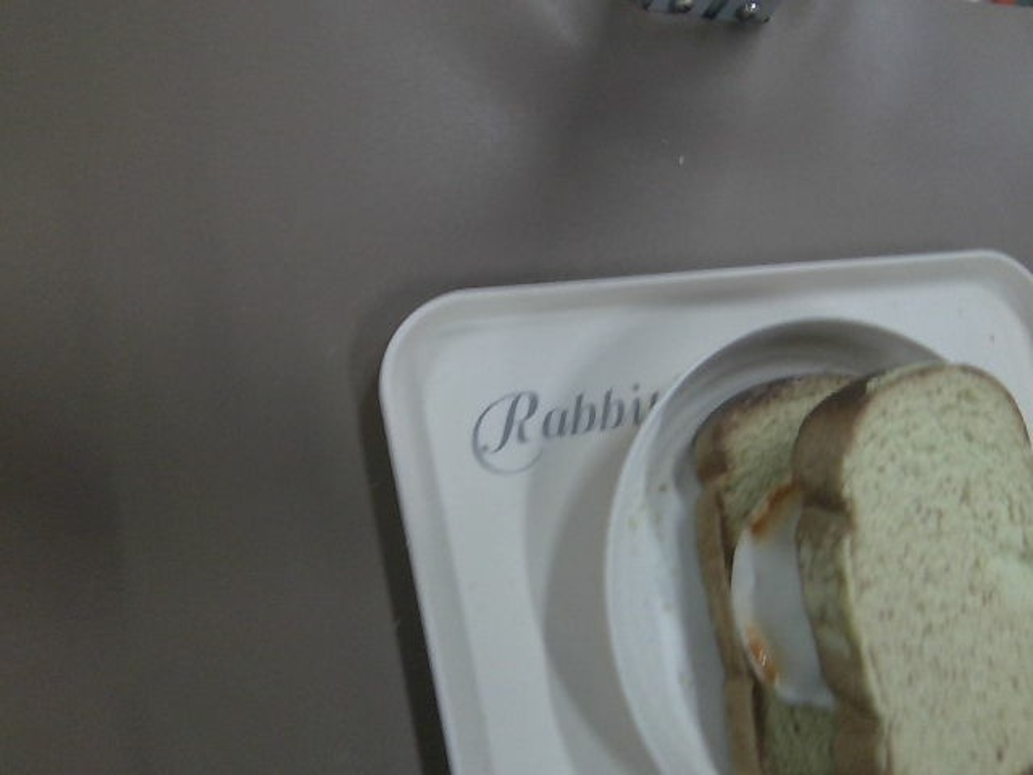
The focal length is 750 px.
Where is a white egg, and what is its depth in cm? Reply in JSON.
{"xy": [772, 590], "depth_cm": 25.7}
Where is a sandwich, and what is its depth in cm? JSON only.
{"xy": [919, 548], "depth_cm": 24.8}
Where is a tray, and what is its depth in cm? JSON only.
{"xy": [485, 532], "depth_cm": 24.6}
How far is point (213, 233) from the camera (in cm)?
24.1
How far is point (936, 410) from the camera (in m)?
0.260
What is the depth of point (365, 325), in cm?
24.9
